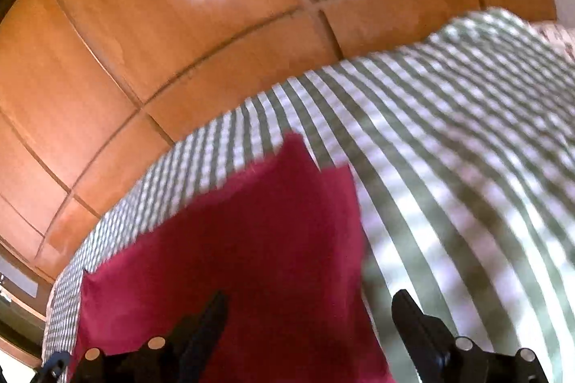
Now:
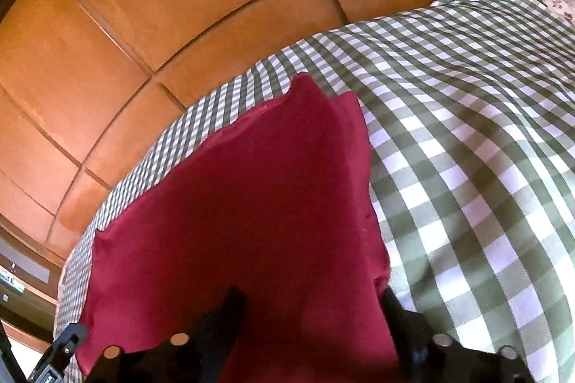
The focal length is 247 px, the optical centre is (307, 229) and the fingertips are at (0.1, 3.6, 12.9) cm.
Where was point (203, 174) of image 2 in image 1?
[189, 234]
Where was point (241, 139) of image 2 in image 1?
[228, 205]
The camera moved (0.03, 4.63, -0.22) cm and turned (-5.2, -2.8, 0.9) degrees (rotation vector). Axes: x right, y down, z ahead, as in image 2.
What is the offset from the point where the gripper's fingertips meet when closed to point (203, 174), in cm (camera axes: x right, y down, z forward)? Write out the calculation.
Same point in image 1: (189, 234)
Lens distortion: too large to triangulate
Depth ~ 21.1 cm
Right of the camera ~ -9.6 cm
Down from the camera ~ -5.1 cm
From the fingertips = (right, down, depth) - fingertips = (-9.6, -5.1, 21.1) - (0.1, 3.6, 12.9) = (-9.7, -8.7, 8.2) cm
If I closed now, would that point be between the fingertips? no
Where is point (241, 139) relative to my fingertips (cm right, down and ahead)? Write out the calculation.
Same point in image 1: (228, 205)
Lens distortion: too large to triangulate
Depth ~ 20.7 cm
Right of the camera ~ -5.9 cm
Down from the camera ~ -8.1 cm
From the fingertips = (right, down, depth) - fingertips = (-5.9, -8.1, 20.7) - (0.1, 3.6, 12.9) = (-6.0, -11.7, 7.8) cm
If I closed now, would that point be between the fingertips? no
